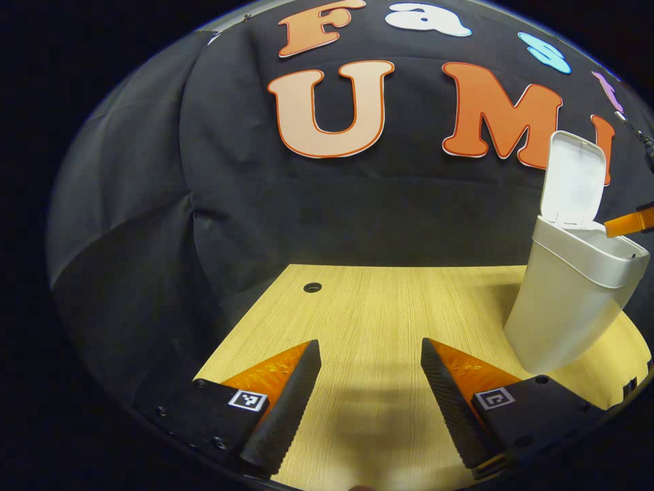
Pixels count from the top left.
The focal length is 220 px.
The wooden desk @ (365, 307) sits 46.4 cm from the camera.
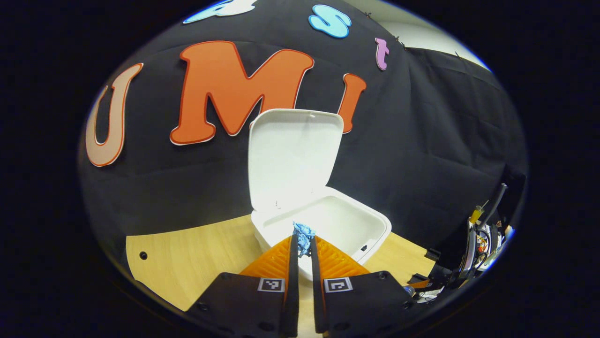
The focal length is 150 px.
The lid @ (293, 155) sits 23.7 cm from the camera.
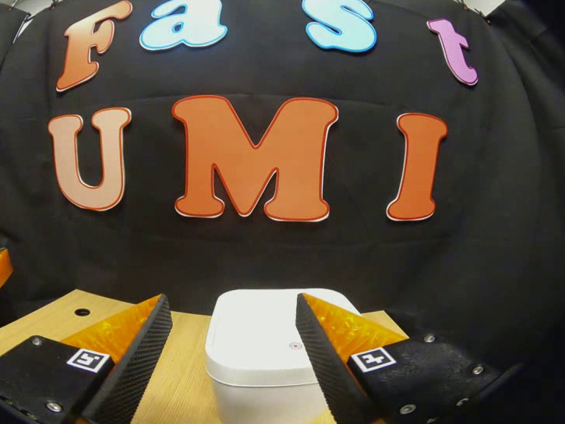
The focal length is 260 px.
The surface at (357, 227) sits 58.2 cm from the camera.
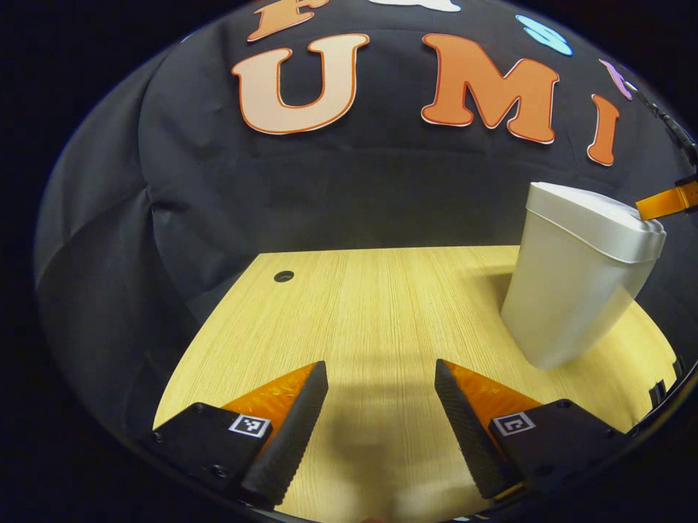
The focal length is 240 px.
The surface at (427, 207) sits 51.4 cm from the camera.
